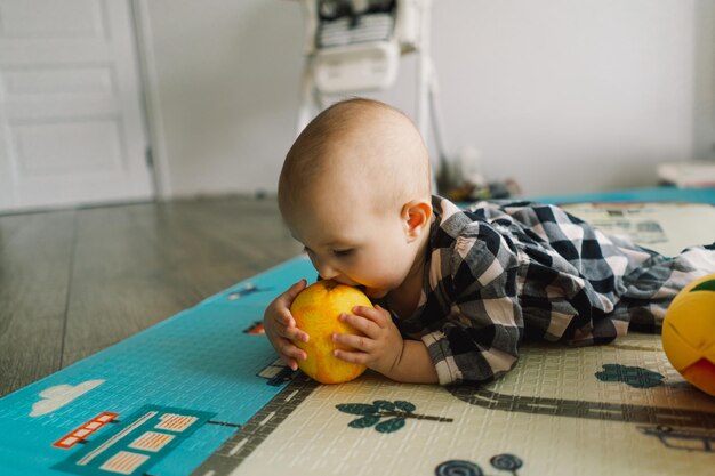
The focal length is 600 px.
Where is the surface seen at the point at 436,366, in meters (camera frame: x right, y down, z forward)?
(0.08, 0.13, 0.61)

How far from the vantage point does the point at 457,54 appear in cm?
220

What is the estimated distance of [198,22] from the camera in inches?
102

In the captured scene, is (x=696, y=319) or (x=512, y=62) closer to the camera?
(x=696, y=319)

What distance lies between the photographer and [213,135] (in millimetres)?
2688

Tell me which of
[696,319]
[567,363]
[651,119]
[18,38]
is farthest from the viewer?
[18,38]

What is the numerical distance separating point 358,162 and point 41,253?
1.37 meters

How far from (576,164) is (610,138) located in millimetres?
140

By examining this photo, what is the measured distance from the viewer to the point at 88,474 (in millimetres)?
491

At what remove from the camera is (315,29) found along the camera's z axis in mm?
1759

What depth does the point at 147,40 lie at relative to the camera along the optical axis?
2646 mm

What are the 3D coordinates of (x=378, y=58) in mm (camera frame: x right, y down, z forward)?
(59, -502, 1686)

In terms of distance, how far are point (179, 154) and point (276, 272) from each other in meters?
1.76

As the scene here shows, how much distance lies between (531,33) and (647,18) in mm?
363

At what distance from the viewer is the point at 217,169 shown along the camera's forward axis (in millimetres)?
2719

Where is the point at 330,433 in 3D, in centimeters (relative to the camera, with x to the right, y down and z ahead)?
(-2, 17, 53)

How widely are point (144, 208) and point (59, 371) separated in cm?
184

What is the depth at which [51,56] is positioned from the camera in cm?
252

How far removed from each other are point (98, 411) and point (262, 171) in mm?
2090

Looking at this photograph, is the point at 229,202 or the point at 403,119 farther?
the point at 229,202

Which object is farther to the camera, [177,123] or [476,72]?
[177,123]

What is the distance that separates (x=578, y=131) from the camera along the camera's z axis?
2107 millimetres

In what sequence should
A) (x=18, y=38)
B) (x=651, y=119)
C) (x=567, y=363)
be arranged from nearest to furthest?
(x=567, y=363)
(x=651, y=119)
(x=18, y=38)
